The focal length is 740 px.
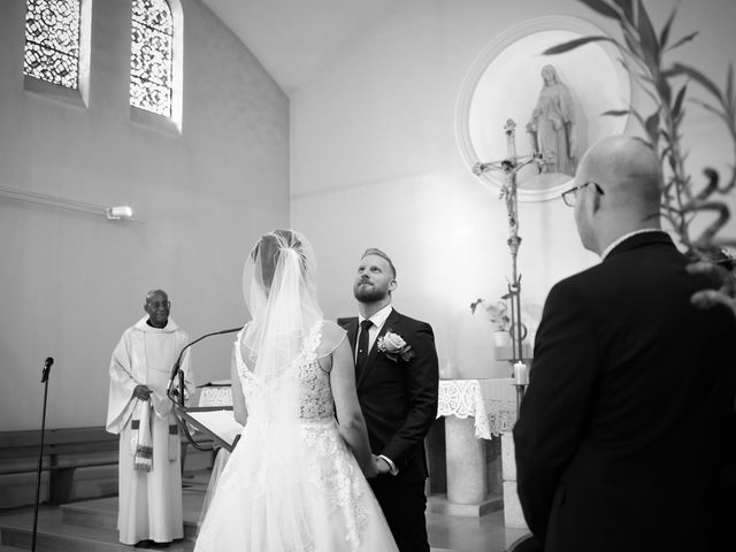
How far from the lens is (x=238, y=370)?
2811 mm

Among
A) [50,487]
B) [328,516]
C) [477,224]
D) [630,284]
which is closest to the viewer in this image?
[630,284]

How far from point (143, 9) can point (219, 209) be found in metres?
2.81

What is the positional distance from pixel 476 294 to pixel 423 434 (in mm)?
6497

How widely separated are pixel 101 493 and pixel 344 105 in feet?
20.5

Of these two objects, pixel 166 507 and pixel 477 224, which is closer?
pixel 166 507

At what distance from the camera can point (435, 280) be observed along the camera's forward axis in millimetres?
9805

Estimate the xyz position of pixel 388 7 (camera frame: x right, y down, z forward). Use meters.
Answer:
(0.29, -3.82, 10.59)

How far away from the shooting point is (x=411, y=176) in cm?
1022

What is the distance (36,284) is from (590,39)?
8.06 m

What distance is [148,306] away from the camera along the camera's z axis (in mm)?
6164

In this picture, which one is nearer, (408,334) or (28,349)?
(408,334)

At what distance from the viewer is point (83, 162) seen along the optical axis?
8.66 metres

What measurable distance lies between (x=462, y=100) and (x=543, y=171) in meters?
1.65

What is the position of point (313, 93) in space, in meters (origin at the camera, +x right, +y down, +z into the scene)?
(-0.84, -2.80, 11.42)

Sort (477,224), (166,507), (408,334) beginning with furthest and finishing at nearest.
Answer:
(477,224) → (166,507) → (408,334)

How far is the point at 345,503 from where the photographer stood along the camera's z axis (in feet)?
8.41

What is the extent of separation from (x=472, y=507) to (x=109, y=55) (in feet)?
22.6

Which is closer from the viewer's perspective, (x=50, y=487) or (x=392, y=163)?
(x=50, y=487)

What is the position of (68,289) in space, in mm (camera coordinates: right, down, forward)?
(-3328, 147, 8273)

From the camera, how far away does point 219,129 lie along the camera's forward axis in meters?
10.5

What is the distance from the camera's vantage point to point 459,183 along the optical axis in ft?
32.1

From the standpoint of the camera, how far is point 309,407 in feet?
8.71
